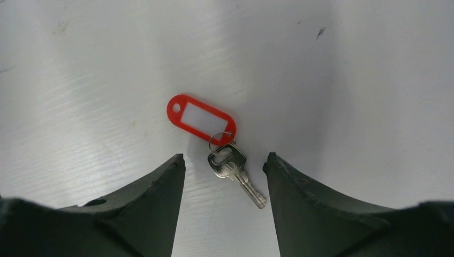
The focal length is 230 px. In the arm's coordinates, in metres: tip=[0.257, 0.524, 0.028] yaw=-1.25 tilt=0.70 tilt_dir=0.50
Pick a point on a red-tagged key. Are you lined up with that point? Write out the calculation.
Red-tagged key: at (193, 115)
Spot straight below the gripper: (226, 155)
Error right in the picture ≈ -0.022 m
Error up in the picture ≈ 0.026 m
Picture right, in the arm's axes = (cos(yaw), sin(yaw)) = (cos(-1.25), sin(-1.25)) = (0.315, -0.949)
Picture up, in the arm's axes = (-sin(yaw), cos(yaw)) = (0.949, 0.315)
Move = error right * picture right + error up * picture up = -0.022 * (0.315, -0.949) + 0.026 * (0.949, 0.315) = (0.018, 0.029) m
Goal = tip + move = (0.257, 0.524) + (0.018, 0.029) = (0.275, 0.553) m
Distance to move = sqrt(0.018^2 + 0.029^2) = 0.034 m
Lined up (within 0.02 m)? 0.034 >= 0.02, so no
